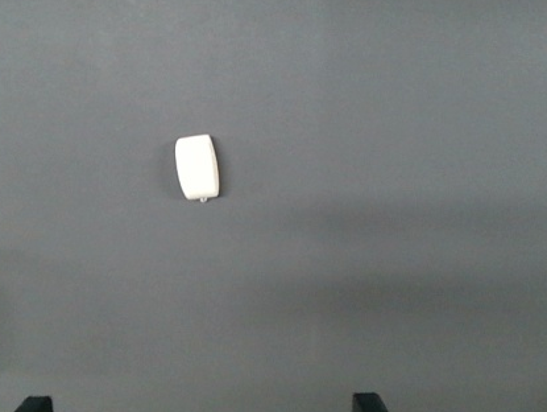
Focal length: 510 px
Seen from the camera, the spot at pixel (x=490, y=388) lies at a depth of 588mm.
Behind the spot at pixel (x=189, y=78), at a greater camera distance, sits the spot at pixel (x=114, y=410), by 81mm.
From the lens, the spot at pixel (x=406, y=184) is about 533mm away.
